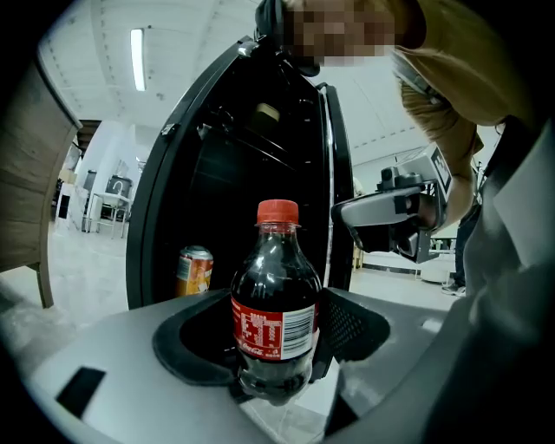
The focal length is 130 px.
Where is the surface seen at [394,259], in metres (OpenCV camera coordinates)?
(2.138, 0.680, 1.885)

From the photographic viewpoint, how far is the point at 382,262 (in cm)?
204.8

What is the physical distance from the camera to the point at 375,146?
2412 millimetres

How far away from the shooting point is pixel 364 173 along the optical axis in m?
2.849

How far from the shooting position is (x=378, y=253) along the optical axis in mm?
2156

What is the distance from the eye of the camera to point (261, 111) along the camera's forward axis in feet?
1.245

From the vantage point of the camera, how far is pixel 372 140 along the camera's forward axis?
2.343 metres

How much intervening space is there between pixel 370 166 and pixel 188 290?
3.854m

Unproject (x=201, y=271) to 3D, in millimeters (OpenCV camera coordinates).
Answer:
(-129, 84, 198)

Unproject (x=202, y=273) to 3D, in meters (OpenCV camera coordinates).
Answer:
(-0.129, 0.088, 0.200)

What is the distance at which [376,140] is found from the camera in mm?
2331

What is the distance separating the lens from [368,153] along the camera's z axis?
258.4cm

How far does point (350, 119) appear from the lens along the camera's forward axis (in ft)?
6.469
